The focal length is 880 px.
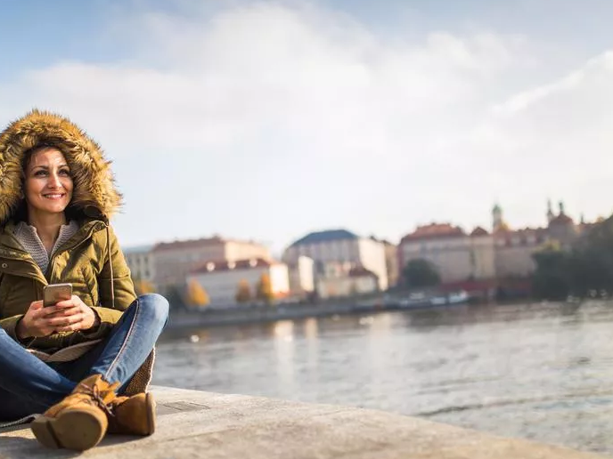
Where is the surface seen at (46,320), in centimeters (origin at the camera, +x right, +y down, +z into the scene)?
(-74, 26, 249)

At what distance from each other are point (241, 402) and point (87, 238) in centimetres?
76

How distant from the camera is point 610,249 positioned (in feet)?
203

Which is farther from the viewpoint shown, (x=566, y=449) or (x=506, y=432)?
(x=506, y=432)

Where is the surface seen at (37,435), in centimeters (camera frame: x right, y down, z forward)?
(-64, 50, 211)

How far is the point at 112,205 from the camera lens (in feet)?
9.43

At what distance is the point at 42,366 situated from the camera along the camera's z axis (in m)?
2.47

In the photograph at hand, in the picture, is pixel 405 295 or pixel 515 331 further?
pixel 405 295

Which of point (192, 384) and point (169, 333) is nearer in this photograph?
point (192, 384)

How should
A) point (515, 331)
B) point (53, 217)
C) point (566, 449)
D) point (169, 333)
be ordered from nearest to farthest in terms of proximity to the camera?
point (566, 449) → point (53, 217) → point (515, 331) → point (169, 333)

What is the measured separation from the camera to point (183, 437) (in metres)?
2.26

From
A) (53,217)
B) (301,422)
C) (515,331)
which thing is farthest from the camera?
(515,331)

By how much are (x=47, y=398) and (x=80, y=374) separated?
0.19 meters

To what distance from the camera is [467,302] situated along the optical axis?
2834 inches

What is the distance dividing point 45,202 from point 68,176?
0.13m

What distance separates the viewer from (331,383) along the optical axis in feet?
58.5

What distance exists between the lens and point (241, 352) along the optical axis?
3184cm

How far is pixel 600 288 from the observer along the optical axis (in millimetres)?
58579

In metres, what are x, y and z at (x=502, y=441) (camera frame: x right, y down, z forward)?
(0.42, 0.45, 1.87)

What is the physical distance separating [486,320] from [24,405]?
38.6 metres

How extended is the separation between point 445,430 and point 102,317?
1.12m

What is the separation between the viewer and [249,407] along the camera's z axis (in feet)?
9.11

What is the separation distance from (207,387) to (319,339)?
19037 mm
